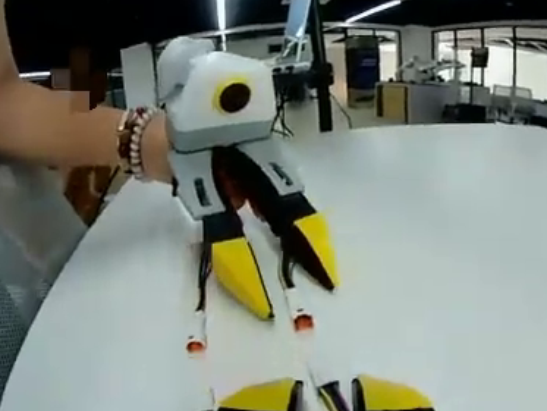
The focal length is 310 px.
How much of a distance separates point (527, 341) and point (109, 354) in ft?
0.801

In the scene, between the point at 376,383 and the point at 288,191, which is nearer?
the point at 376,383

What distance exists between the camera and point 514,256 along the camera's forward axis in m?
0.181

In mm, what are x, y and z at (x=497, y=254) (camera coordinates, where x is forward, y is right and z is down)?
(186, 167, 33)

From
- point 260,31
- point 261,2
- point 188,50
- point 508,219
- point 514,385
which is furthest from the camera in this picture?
point 260,31

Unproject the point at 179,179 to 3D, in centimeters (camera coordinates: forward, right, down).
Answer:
(21.2, -6.6, -1.9)

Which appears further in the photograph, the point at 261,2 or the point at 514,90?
the point at 261,2

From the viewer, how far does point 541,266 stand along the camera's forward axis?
0.533ft

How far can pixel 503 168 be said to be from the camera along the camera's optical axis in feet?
1.202

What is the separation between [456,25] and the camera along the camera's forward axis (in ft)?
16.785

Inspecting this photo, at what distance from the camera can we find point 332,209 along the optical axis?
29.7 centimetres

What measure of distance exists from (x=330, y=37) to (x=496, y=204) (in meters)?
6.860

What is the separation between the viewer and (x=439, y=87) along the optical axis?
4.538 m

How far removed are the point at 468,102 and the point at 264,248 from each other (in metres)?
5.871

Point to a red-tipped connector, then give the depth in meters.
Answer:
(195, 345), 0.158 meters

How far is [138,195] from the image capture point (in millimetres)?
439

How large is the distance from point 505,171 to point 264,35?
682.8 centimetres

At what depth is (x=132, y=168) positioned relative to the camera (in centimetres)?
26.2
